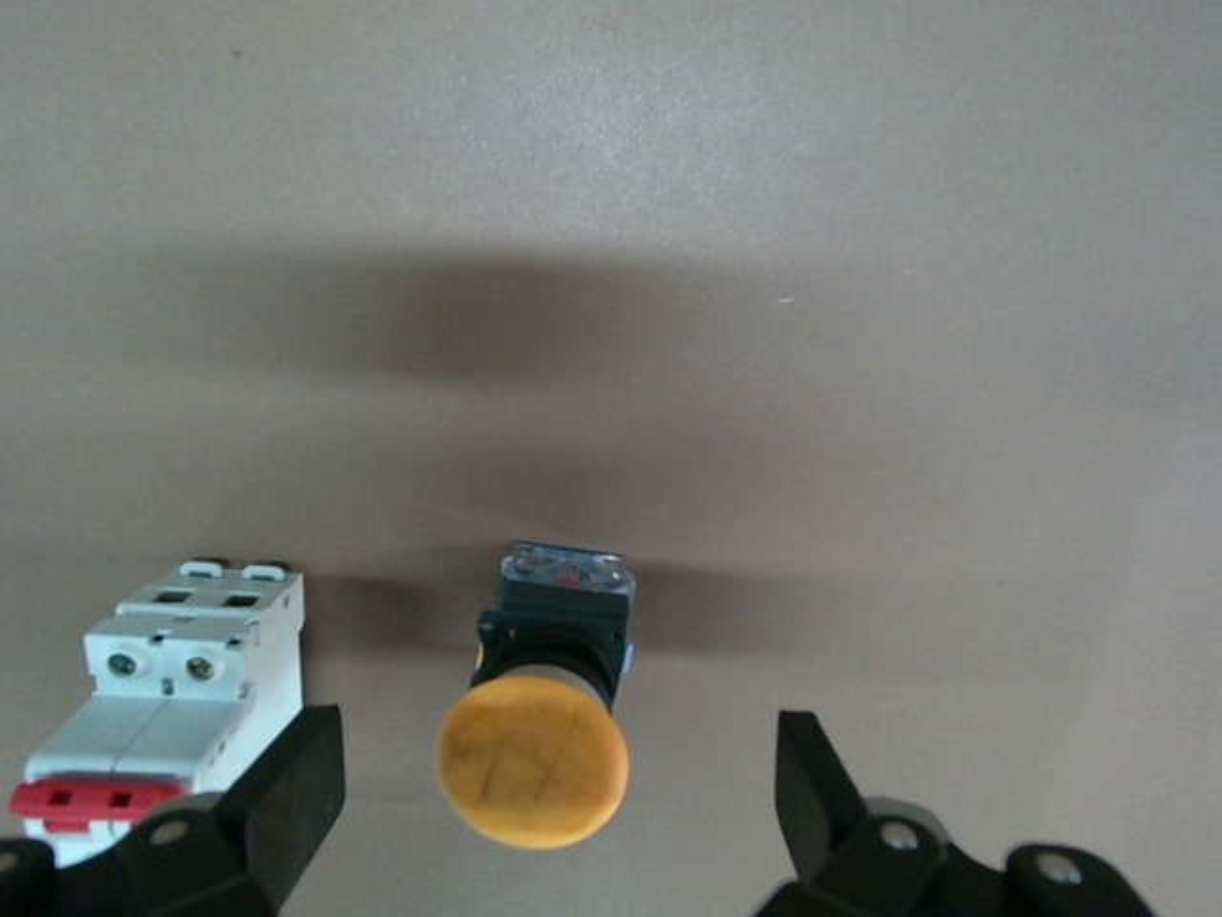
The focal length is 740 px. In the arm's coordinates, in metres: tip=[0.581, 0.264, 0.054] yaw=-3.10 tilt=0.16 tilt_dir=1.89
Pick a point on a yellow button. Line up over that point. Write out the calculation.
Yellow button: pixel (531, 755)
Where the gripper would land: (567, 730)
Error right in the picture ≈ -0.007 m
Error up in the picture ≈ 0.008 m (measured parallel to the ground, though from here the point appears below the landing spot)
Picture right, in the arm's axes = (cos(yaw), sin(yaw)) = (cos(-3.10), sin(-3.10)) = (-0.999, -0.042)
Picture up, in the arm's axes = (-sin(yaw), cos(yaw)) = (0.042, -0.999)
Move = error right × picture right + error up × picture up = -0.007 × (-0.999, -0.042) + 0.008 × (0.042, -0.999) = (0.007, -0.008) m
Target = tip + move = (0.581, 0.264) + (0.007, -0.008) = (0.588, 0.256) m
Length of the move = √(0.007² + (-0.008)²) = 0.011 m
Lined up already (within 0.02 m)? 0.011 < 0.02, so yes
